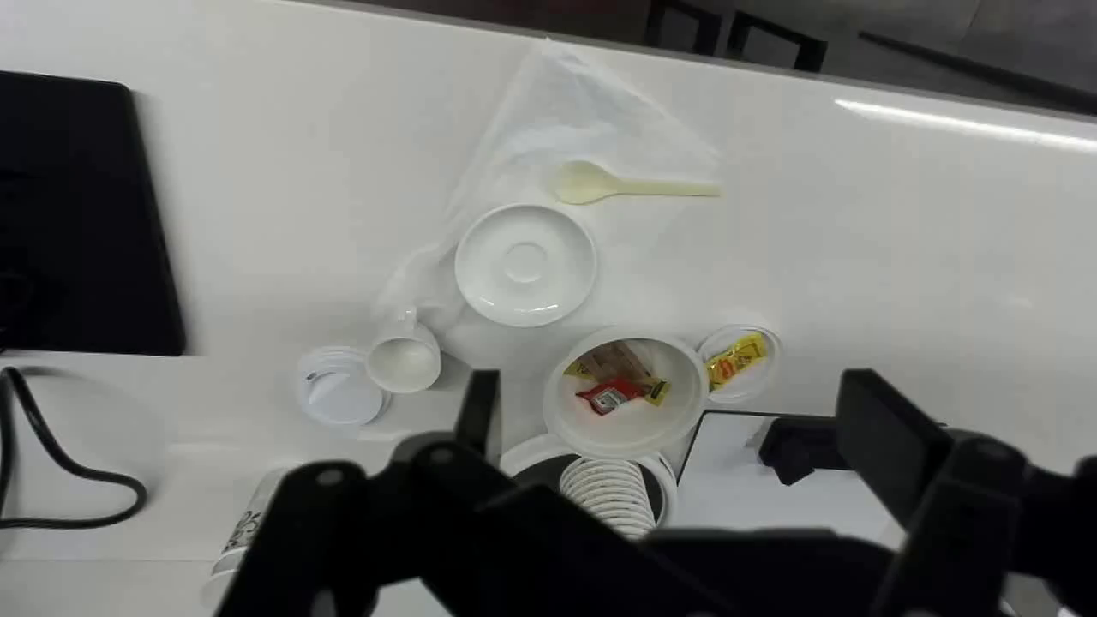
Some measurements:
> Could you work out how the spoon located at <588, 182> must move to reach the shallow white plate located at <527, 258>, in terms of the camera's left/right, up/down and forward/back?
5.0 centimetres to the left, 5.9 centimetres down, 2.8 centimetres forward
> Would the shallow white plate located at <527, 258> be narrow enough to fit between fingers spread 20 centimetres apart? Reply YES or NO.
YES
